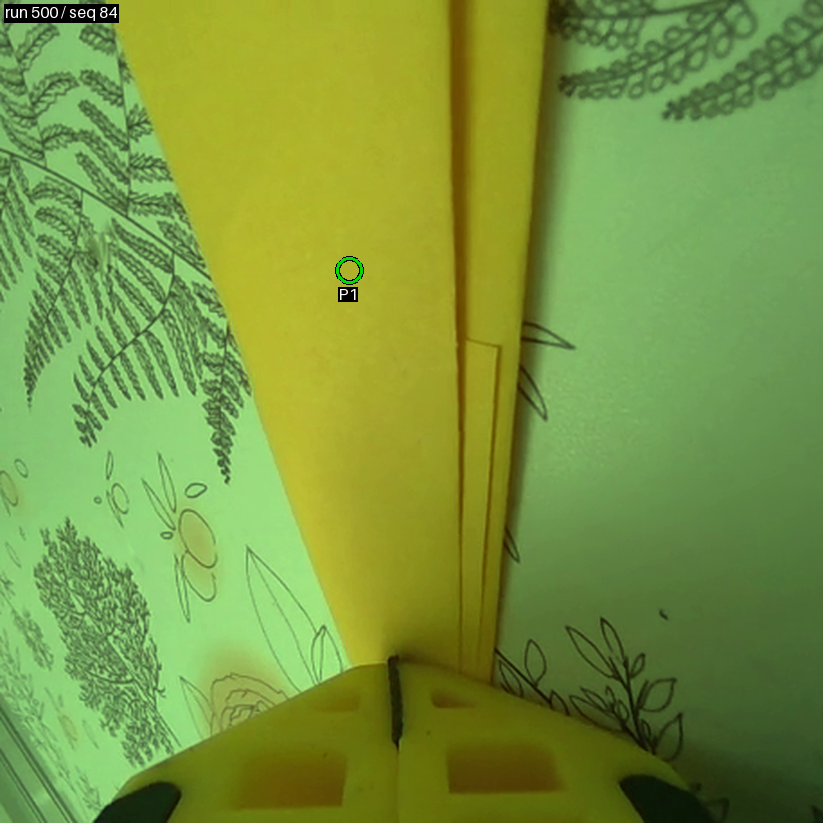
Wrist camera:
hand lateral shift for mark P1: Left 0.5cm.
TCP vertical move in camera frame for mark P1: Up.
